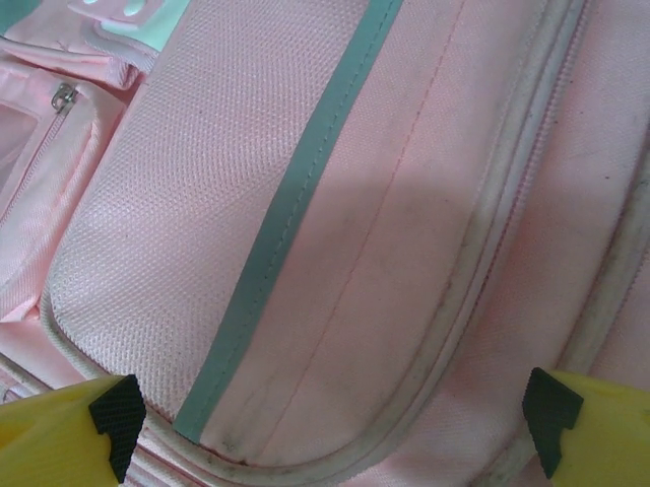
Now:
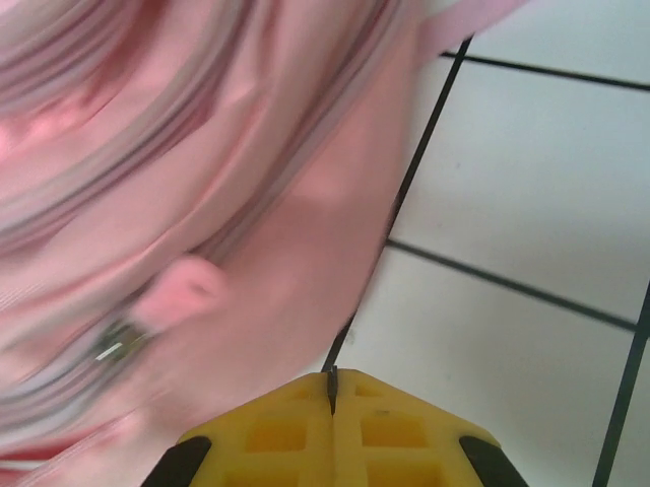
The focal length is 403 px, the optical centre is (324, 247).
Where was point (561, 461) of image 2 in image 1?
out of view
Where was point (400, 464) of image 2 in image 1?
on the gripper
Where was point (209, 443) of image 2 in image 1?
on the gripper
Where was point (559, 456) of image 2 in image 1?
out of view
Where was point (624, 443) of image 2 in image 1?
out of view
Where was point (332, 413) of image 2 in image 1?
on the gripper
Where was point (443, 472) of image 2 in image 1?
on the gripper
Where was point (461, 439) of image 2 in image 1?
on the gripper
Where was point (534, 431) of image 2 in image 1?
out of view
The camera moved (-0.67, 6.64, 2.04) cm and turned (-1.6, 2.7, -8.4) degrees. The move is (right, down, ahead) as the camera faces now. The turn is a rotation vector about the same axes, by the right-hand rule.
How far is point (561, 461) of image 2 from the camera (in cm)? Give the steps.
Match in image 1: out of view, so can't triangulate
Estimated depth: about 13.6 cm
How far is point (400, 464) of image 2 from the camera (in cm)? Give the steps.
Match in image 1: it moves with the camera, so can't triangulate
Estimated depth: about 5.7 cm
